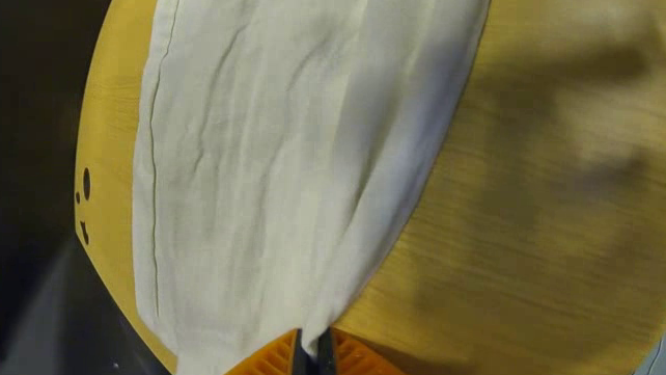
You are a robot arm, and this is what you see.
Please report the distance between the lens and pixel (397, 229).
0.136 m
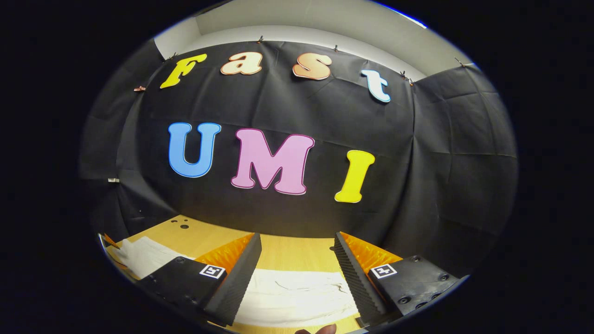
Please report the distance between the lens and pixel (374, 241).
0.657 m
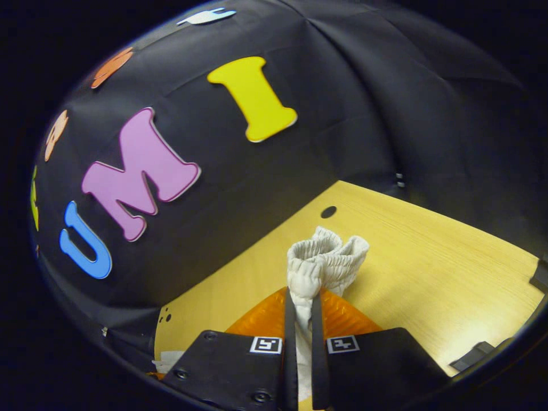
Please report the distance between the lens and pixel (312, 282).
0.098 m
